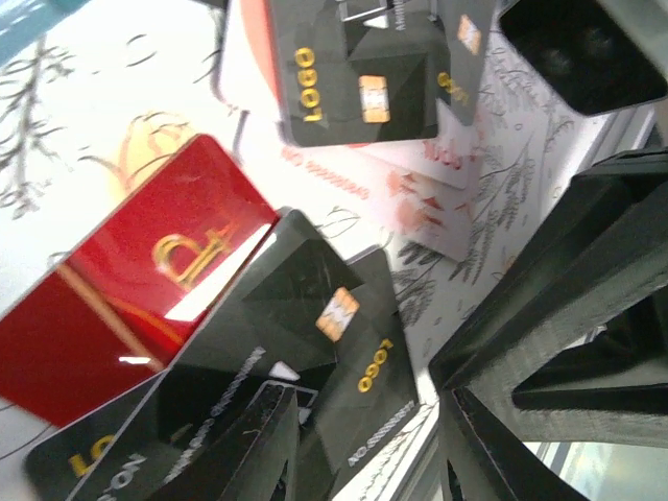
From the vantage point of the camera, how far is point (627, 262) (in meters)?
0.090

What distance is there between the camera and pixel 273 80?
0.313 ft

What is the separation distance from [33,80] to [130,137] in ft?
0.049

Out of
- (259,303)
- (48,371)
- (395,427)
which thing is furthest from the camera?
(395,427)

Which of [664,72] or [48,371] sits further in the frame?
[664,72]

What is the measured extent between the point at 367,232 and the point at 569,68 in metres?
0.075

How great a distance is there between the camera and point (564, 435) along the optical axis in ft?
0.349

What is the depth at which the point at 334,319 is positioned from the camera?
0.110 m

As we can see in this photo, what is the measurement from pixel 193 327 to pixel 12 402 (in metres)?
0.029

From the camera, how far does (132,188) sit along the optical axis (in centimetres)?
7.9

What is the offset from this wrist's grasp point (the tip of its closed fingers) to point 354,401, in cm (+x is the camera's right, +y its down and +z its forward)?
(-0.3, 0.5, 2.1)

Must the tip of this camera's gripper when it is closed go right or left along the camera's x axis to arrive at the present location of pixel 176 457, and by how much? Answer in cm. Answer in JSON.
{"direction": "left", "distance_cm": 3.7}

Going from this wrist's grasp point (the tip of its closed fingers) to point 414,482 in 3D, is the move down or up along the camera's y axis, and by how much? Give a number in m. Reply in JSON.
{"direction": "down", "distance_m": 0.036}

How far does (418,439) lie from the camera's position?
135 millimetres

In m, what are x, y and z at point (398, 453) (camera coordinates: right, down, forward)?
(0.019, 0.058, 0.129)

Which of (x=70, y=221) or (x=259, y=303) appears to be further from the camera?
(x=259, y=303)

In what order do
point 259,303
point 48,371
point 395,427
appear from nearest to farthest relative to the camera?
point 48,371, point 259,303, point 395,427

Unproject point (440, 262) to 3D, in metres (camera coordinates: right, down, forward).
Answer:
(0.034, 0.004, 0.140)

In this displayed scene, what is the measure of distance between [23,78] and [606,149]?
0.848 ft

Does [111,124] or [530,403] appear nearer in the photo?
[111,124]

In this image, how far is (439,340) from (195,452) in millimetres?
81

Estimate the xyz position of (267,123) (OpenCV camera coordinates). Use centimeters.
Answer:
(-1.4, -2.6, 9.5)

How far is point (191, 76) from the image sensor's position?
8.5cm

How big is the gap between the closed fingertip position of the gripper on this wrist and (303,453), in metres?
0.023

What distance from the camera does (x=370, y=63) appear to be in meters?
0.110

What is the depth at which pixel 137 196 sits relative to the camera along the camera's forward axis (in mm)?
80
